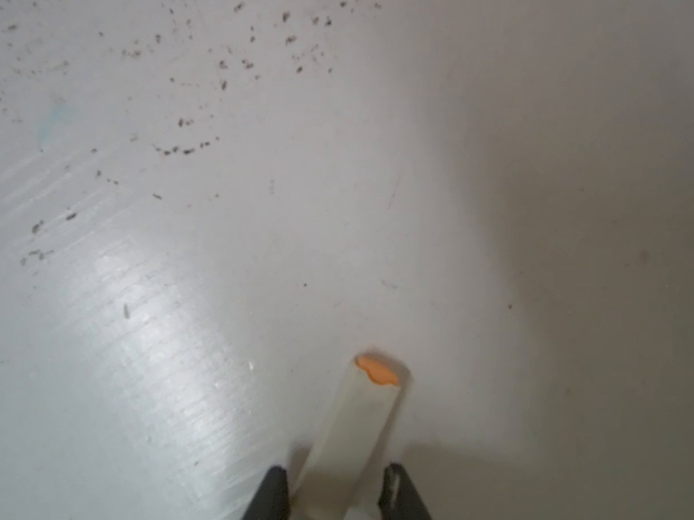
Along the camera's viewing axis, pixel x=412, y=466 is 10.0 centimeters out.
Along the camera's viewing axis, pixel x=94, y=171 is 9.6 centimeters out.
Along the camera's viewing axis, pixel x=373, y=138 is 10.0 centimeters out.
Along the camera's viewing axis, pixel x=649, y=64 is 10.5 centimeters out.
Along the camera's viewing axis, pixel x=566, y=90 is 10.4 centimeters out.
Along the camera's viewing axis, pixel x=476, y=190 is 10.2 centimeters out.
